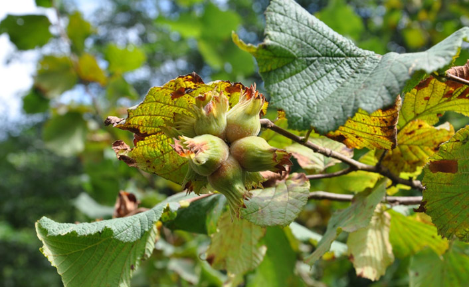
What's the camera's distance to the pale green underside of leaf located at (350, 218)? Reply in plain English.
The range from the camera to the pale green underside of leaf located at (350, 218) is 0.295 metres.
Between the green hazelnut husk located at (259, 155) and the hazelnut cluster located at (224, 146), what's the distance? Reply in plain English.
Between the green hazelnut husk located at (259, 155) and the hazelnut cluster located at (224, 146), the distance is 0.015 metres.
What's the range from the camera to the tree branch located at (343, 157)? Reply in plain English.
The tree branch located at (343, 157) is at a depth of 0.294 metres.
Is the leaf with brown spots located at (160, 118) more distant from the camera than 0.33 metres? Reply YES or NO.
NO
Say the depth of the hazelnut cluster located at (224, 146). Reply in plain English.
In camera coordinates, the hazelnut cluster located at (224, 146) has a depth of 0.237 metres.
Range to the green hazelnut husk located at (259, 155)? Reply in plain English.
The range from the camera to the green hazelnut husk located at (259, 155) is 0.234 metres.
What's the range from the camera to pixel (434, 174)? Reply in plain English.
Along the camera's viewing axis, pixel (434, 174) is 0.256 metres out.
Does the camera see pixel (200, 126) from a shorter distance than pixel (397, 167)? Reply YES or NO.
YES
